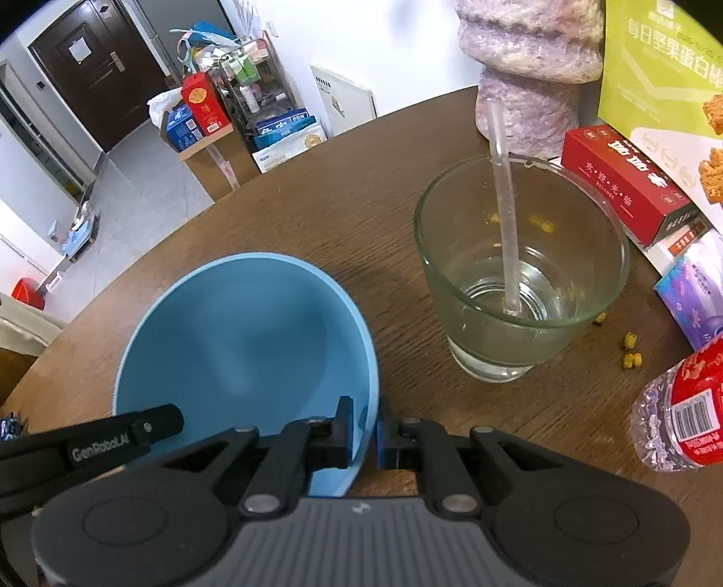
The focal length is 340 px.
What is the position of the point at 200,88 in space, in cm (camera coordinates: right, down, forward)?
(-71.2, -103.6, 107.1)

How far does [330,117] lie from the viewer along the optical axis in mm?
1072

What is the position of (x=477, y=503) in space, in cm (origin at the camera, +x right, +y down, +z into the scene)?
(2.2, 3.4, 5.6)

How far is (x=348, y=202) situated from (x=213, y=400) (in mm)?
201

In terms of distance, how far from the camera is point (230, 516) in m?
0.051

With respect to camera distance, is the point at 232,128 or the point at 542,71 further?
the point at 232,128

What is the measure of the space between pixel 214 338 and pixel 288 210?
166mm

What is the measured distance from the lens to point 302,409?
0.192 meters

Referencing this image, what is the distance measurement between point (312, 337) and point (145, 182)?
2.833m

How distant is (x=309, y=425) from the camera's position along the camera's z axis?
97 mm

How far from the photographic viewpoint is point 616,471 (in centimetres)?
14.8

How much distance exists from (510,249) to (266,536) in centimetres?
14.8

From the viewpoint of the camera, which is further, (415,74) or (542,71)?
(415,74)

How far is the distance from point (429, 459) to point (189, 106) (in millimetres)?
1660

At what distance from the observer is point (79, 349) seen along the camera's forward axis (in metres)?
0.300

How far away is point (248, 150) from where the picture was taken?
1.469 m

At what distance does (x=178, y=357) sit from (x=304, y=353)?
76 millimetres

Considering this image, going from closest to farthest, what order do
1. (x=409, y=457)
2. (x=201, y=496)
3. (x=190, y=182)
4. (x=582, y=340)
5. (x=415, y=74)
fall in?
(x=201, y=496)
(x=409, y=457)
(x=582, y=340)
(x=415, y=74)
(x=190, y=182)

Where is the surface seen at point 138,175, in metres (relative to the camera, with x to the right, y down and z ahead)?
(-1.959, -1.302, 2.235)

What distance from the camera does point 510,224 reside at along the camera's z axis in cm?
13.8

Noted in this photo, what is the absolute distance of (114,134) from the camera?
2928 millimetres

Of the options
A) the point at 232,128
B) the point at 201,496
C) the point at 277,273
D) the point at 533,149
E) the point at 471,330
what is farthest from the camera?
the point at 232,128
